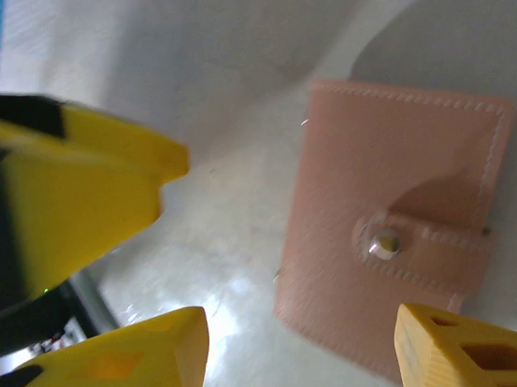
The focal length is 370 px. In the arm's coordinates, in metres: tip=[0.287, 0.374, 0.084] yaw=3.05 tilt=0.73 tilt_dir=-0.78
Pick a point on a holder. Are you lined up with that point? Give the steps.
Holder: at (402, 224)
Going straight down, the gripper lands at: (377, 280)
Offset right in the picture ≈ 0.010 m
Offset up in the picture ≈ 0.021 m
Picture right, in the arm's axes = (cos(yaw), sin(yaw)) = (cos(3.05), sin(3.05)) = (-0.996, 0.091)
Picture up, in the arm's axes = (-sin(yaw), cos(yaw)) = (-0.091, -0.996)
Move = offset right × picture right + offset up × picture up = 0.010 × (-0.996, 0.091) + 0.021 × (-0.091, -0.996) = (-0.012, -0.020) m
Goal = tip + move = (0.287, 0.374) + (-0.012, -0.020) = (0.275, 0.354) m
Length of the move = √((-0.012)² + (-0.020)²) = 0.023 m
Lined up (within 0.02 m)? 0.023 ≥ 0.02, so no
